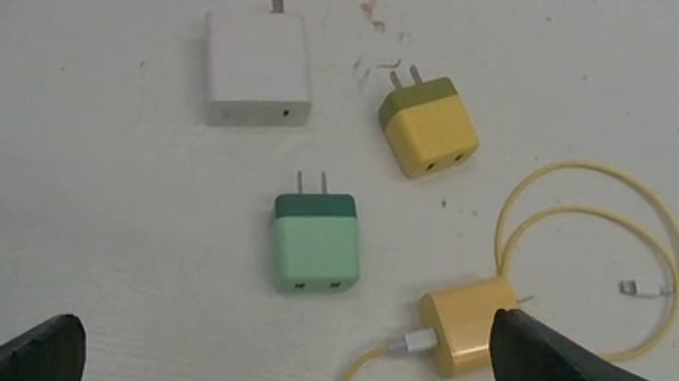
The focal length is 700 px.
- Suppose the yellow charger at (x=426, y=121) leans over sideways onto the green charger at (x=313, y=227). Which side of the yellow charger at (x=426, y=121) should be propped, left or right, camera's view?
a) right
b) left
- b) left
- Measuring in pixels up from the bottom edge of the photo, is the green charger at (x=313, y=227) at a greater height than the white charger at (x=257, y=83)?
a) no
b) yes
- a) no
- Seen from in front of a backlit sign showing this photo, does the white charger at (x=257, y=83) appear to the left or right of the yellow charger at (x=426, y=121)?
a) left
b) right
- a) left
